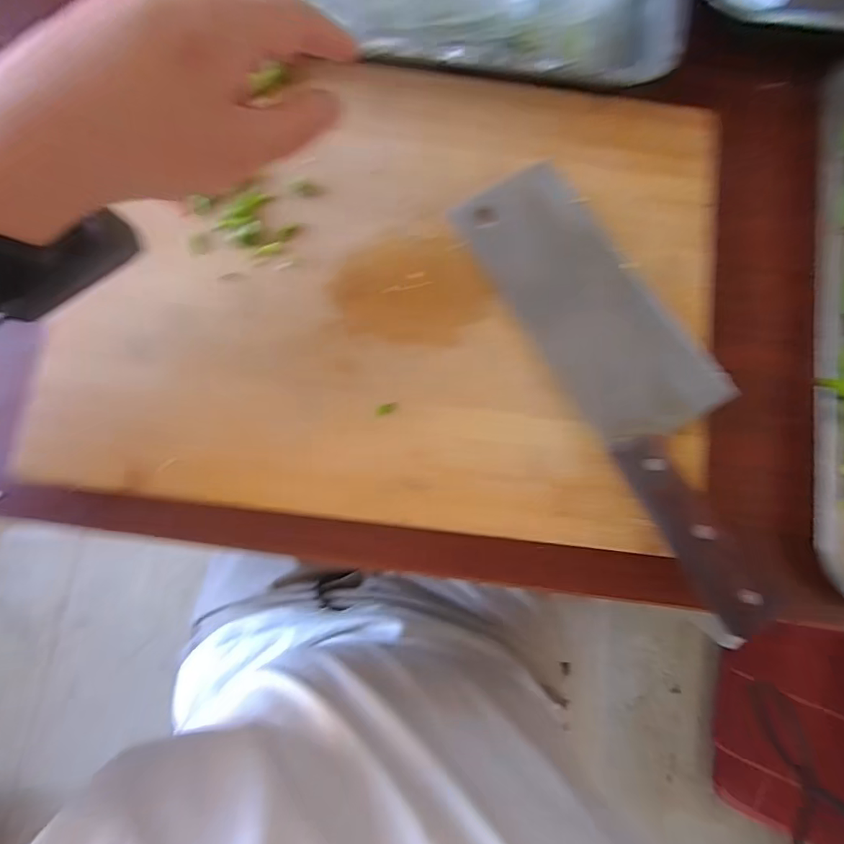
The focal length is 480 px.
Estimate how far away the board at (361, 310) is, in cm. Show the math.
Edges: (116, 275), (707, 341)
Real size ≈ 36.7 cm
Size in the image = √((707 - 116)² + (341 - 275)²) = 595 px
Distance = focal length × real size / size in the image = 480 × 36.7 / 595 = 29.6 cm
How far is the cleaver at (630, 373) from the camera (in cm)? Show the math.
Edges: (485, 190), (770, 613)
Real size ≈ 30.0 cm
Size in the image = √((770 - 485)² + (613 - 190)²) = 510 px
Distance = focal length × real size / size in the image = 480 × 30.0 / 510 = 28.2 cm
